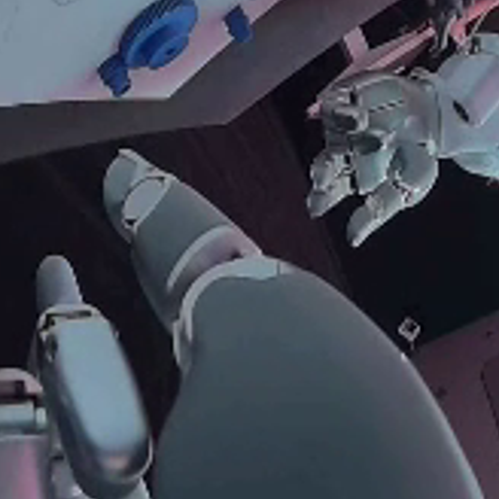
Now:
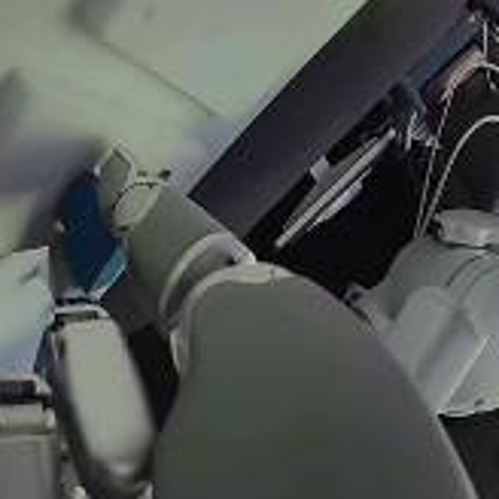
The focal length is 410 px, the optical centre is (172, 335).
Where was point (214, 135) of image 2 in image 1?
out of view
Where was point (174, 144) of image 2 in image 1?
out of view
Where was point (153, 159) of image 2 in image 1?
out of view
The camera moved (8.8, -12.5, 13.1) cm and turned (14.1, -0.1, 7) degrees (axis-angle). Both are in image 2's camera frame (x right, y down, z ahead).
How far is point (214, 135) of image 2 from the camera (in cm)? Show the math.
Match in image 1: out of view, so can't triangulate
Depth: about 19.2 cm
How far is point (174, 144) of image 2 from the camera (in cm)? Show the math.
Match in image 1: out of view, so can't triangulate
Depth: about 16.1 cm
